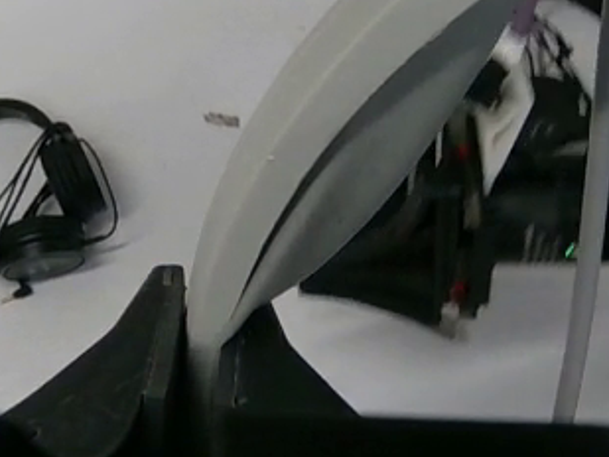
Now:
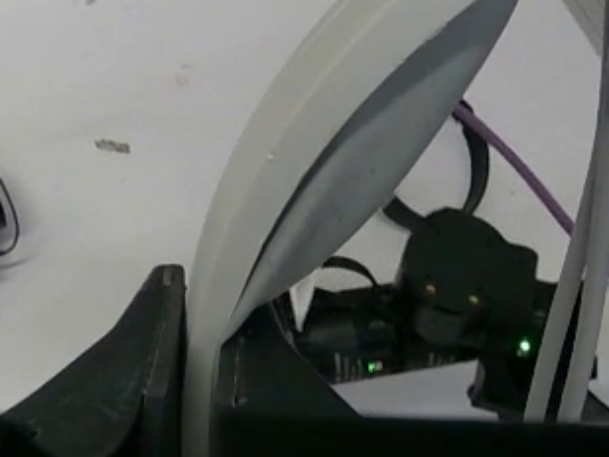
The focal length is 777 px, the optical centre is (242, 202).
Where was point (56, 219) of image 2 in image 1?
[161, 199]
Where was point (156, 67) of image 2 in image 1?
[271, 31]
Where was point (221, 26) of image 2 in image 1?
out of view
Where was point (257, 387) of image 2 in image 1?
on the gripper
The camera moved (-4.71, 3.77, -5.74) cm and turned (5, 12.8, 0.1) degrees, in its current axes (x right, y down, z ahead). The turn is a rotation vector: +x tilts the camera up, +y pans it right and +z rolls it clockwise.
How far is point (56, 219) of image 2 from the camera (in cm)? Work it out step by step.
In image 1: (161, 199)
Lens distortion: small
Corrected for the turn = (161, 199) rotated by (-5, -12.8, -0.1) degrees = (-22, 269)
Disparity in x = -22 − 56 = -78 px
Pixels from centre = -22 − 242 = -264 px
Depth = (focal length × move right − pixels from centre × move ahead) ÷ disparity = (777 × (-4.71) − (-264) × (-5.74)) ÷ (-78) = (-3659.67 − 1515.36) ÷ (-78) = -5175.03 ÷ (-78) = 66.3 cm
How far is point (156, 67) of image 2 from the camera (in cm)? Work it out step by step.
In image 1: (271, 31)
Lens distortion: small
Corrected for the turn = (271, 31) rotated by (-5, -12.8, -0.1) degrees = (96, 99)
Disparity in x = 96 − 156 = -60 px
Pixels from centre = 96 − 242 = -146 px
Depth = (focal length × move right − pixels from centre × move ahead) ÷ disparity = (777 × (-4.71) − (-146) × (-5.74)) ÷ (-60) = (-3659.67 − 838.04) ÷ (-60) = -4497.71 ÷ (-60) = 75.0 cm
